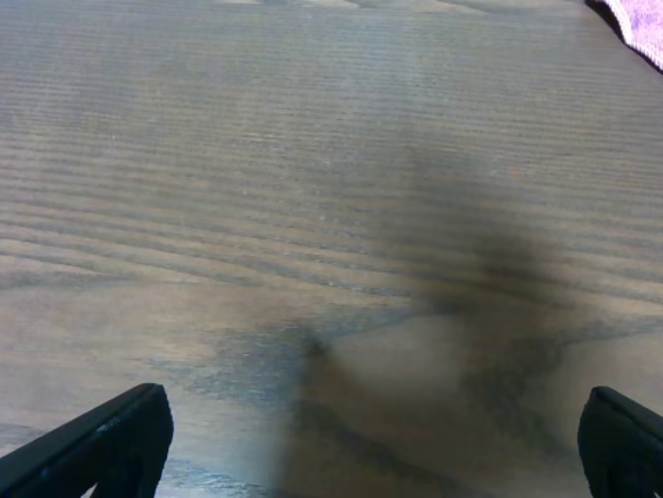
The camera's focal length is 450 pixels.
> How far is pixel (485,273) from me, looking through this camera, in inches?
7.3
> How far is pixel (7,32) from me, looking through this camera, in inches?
11.1
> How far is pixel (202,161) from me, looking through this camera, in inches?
8.9
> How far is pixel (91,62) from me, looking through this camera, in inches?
10.4
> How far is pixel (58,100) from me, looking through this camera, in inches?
10.0
